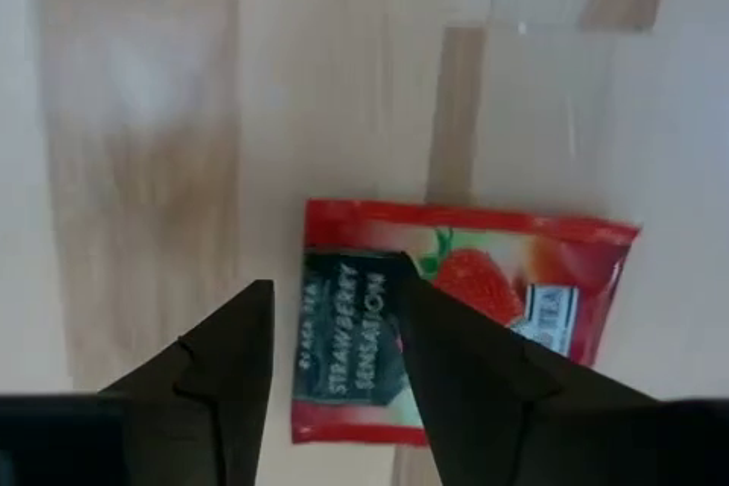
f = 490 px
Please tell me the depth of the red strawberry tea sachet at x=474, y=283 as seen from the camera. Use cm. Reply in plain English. Maybe 11.7 centimetres.
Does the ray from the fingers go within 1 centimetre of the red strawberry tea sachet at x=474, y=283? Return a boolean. False
